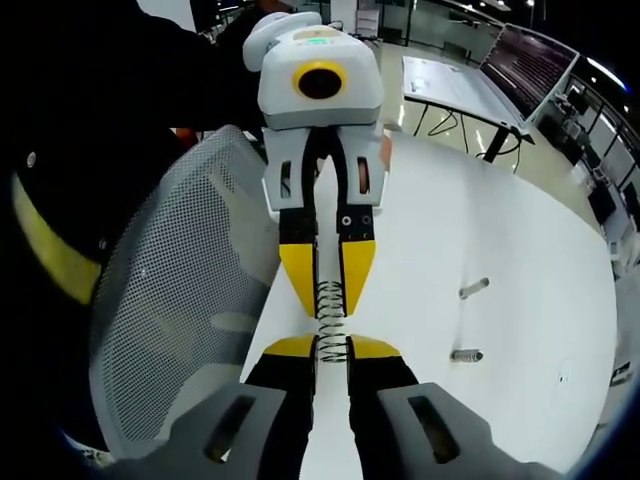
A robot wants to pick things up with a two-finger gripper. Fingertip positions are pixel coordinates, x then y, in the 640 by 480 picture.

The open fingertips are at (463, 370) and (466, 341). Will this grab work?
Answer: Yes

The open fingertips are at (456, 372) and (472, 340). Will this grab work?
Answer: Yes

